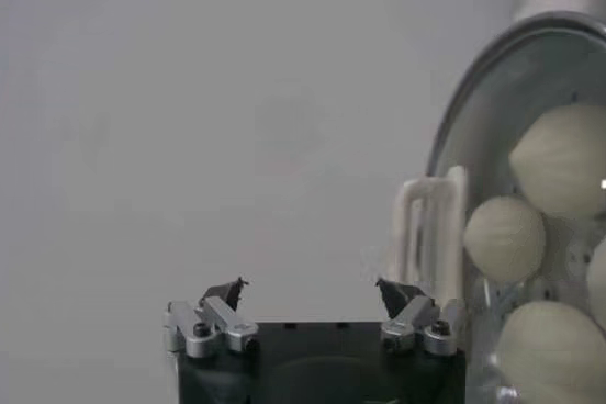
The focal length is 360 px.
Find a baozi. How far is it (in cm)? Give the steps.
Position in the image: (505, 233)
Opposite edges: (504, 197), (504, 281)
Span in pixels = 281 - 197 = 84 px
Physical span ≈ 7.3 cm
Distance from the camera = focal length · physical span / span in pixels = 360 · 7.3 / 84 = 31.3 cm
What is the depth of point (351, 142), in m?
0.616
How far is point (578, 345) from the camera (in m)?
0.236
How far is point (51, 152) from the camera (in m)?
0.575
